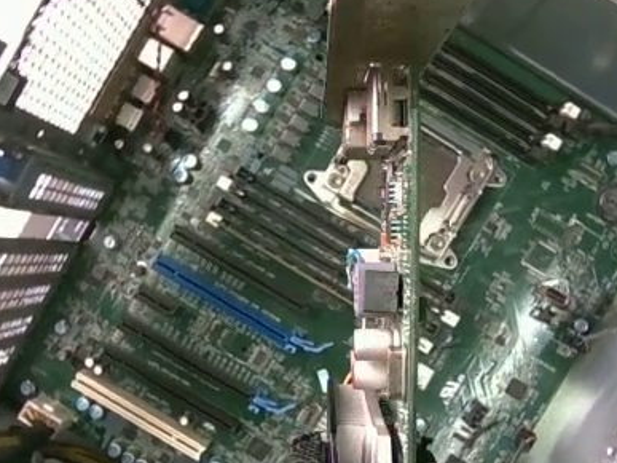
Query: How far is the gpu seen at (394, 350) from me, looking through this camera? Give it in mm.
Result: about 134 mm
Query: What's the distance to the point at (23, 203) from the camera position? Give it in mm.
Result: about 276 mm
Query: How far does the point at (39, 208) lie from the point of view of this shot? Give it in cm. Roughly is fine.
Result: about 29 cm
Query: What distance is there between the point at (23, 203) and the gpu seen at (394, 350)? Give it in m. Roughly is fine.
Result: about 0.20 m
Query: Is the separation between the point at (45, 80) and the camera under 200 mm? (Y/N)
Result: N
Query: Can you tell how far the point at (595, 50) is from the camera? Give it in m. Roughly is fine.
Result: about 0.31 m
